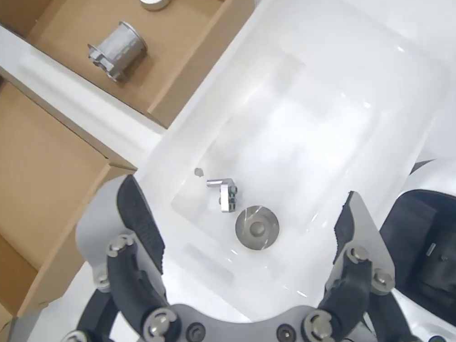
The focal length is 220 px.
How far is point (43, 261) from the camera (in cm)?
29.0
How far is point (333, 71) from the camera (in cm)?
28.9
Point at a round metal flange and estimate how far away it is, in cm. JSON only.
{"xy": [257, 228], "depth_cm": 27.0}
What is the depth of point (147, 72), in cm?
29.6
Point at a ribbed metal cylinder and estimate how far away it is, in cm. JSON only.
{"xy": [118, 51], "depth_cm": 25.7}
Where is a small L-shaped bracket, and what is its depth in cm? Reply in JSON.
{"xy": [225, 196], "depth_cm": 26.5}
